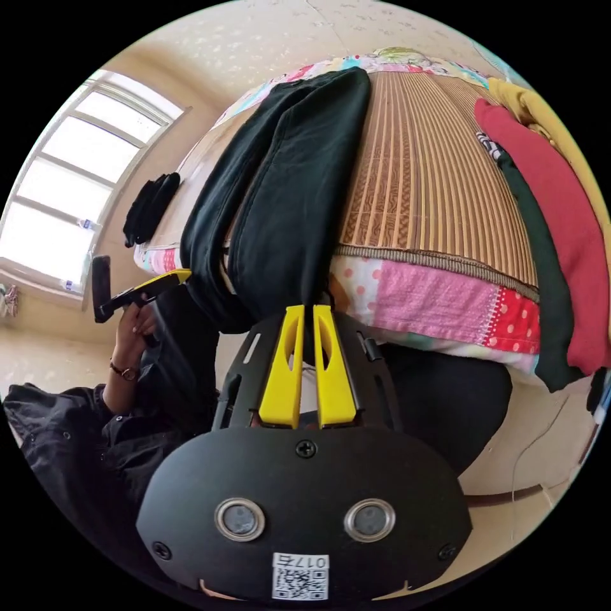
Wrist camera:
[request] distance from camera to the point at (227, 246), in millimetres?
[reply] It's 241 mm away.
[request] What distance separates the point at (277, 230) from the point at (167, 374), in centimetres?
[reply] Looks like 36.6 cm.
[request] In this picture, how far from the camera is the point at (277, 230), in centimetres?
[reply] It's 18.7 cm away.
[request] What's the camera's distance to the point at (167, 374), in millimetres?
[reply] 300 mm from the camera.
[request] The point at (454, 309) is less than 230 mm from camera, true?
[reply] yes
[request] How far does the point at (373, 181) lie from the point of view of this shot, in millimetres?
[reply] Looks like 162 mm.
